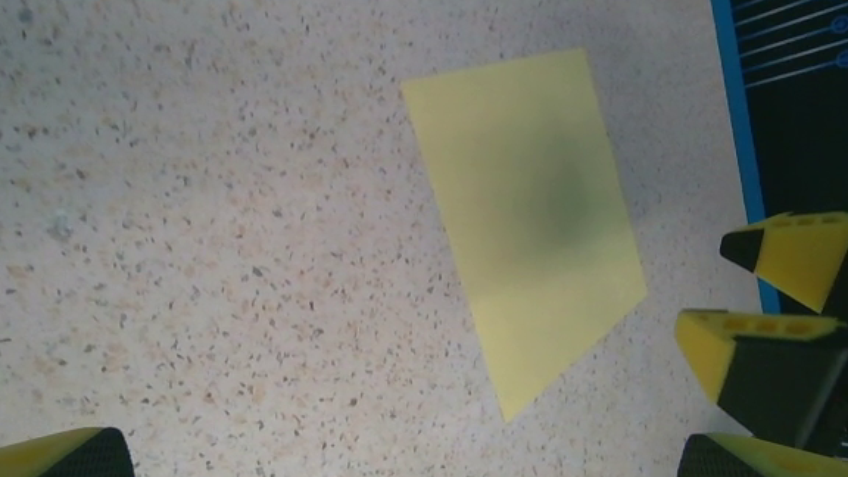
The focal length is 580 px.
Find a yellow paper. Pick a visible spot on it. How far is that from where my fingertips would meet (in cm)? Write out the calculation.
Where the fingertips would meet: pixel (402, 458), depth ≈ 9.3 cm
Yellow paper: pixel (510, 131), depth ≈ 35.3 cm
Forward = object depth − fingertip depth = 35.3 − 9.3 = 26.0 cm
Right of the fingertips ≈ 7.0 cm
Down from the fingertips ≈ -10.6 cm
Distance = √(forward² + right² + down²) = √(26.0² + 7.0² + (-10.6)²) = 28.9 cm
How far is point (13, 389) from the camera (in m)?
0.176
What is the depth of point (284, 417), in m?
0.236
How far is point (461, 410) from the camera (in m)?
0.303
